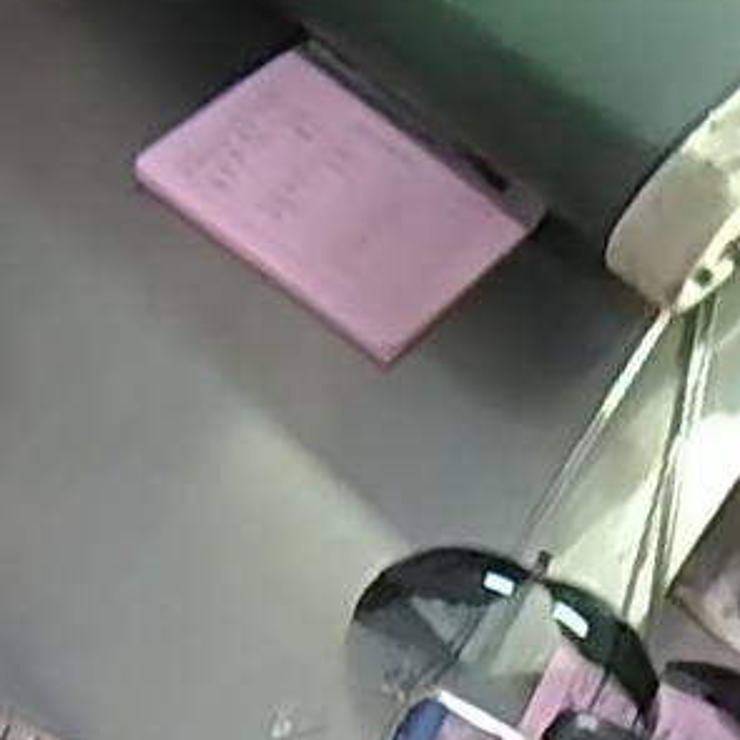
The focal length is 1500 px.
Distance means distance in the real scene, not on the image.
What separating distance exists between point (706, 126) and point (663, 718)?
0.868 ft

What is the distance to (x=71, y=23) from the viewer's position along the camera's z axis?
87.2cm

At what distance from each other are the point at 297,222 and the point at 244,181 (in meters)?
0.038

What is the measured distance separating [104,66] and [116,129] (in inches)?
1.85

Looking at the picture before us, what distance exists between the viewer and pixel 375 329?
29.55 inches

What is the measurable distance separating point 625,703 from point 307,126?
14.36 inches

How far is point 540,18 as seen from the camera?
2.463ft

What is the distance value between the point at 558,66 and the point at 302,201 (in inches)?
6.04

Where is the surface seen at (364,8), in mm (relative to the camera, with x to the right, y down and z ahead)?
(-3, -184, 770)

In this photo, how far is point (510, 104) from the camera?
75.3 centimetres

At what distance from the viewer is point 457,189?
82.3 cm

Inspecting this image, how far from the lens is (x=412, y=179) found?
2.718 feet

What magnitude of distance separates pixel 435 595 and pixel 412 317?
0.154 meters

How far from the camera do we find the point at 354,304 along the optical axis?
2.488 ft

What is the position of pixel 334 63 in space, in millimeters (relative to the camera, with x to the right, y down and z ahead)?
(-21, -176, 868)

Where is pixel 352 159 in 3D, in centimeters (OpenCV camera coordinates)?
(-1.0, -11.7, 83.4)

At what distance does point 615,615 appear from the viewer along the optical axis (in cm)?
68.6

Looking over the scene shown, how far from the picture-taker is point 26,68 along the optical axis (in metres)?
0.845
